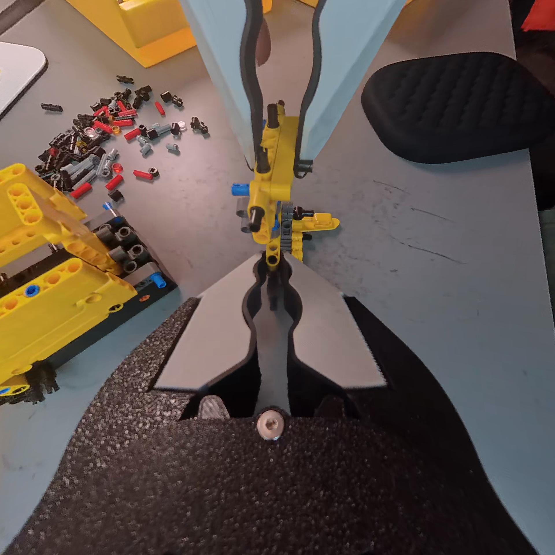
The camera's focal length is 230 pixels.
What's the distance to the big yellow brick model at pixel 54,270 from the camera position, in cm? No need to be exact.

about 9 cm

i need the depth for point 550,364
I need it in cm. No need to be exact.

about 16 cm

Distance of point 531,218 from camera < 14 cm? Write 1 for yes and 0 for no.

0

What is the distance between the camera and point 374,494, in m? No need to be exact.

about 0.04 m

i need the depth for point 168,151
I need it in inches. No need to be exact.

about 8 in

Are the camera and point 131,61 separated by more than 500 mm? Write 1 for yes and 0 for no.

0

